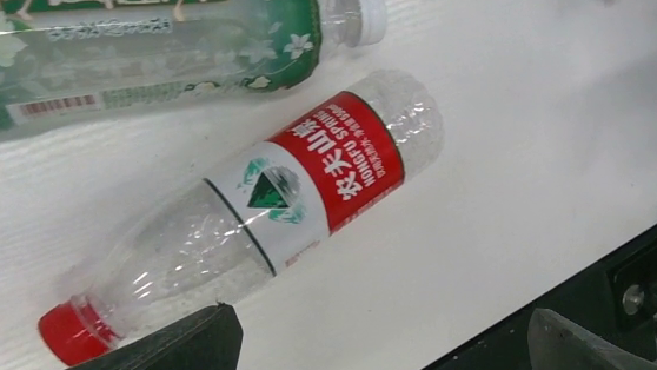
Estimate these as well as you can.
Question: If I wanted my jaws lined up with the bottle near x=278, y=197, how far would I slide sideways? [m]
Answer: 0.054 m left

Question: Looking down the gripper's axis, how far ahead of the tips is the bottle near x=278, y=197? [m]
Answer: 0.097 m

